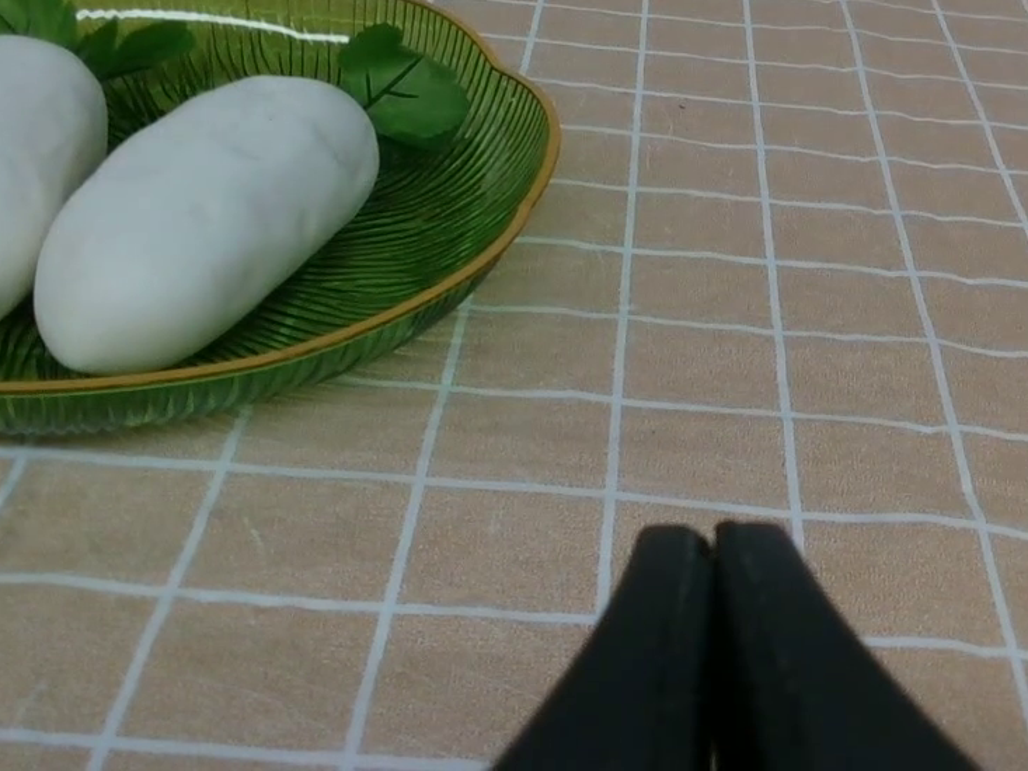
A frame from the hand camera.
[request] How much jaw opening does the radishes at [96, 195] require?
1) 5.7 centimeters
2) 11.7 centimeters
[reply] 1) 5.7 centimeters
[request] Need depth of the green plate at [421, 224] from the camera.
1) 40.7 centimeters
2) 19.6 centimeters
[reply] 1) 40.7 centimeters
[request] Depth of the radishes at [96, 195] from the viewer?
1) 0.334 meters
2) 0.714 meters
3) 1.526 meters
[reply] 1) 0.334 meters
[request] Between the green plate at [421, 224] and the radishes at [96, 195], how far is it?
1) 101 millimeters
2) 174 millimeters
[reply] 1) 101 millimeters
